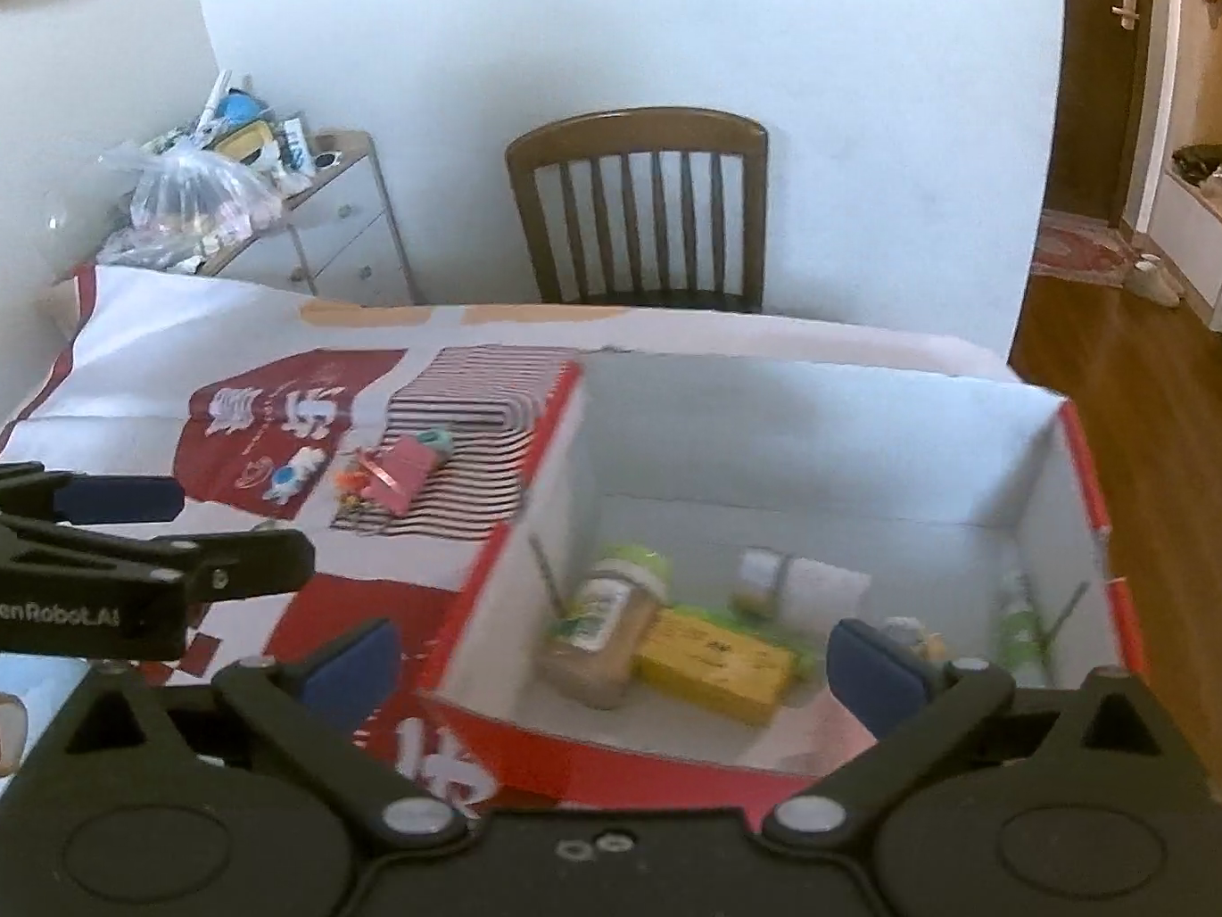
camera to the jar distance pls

The camera sees the jar at a depth of 311mm.

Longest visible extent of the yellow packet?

A ruler laid along the yellow packet would read about 73mm.

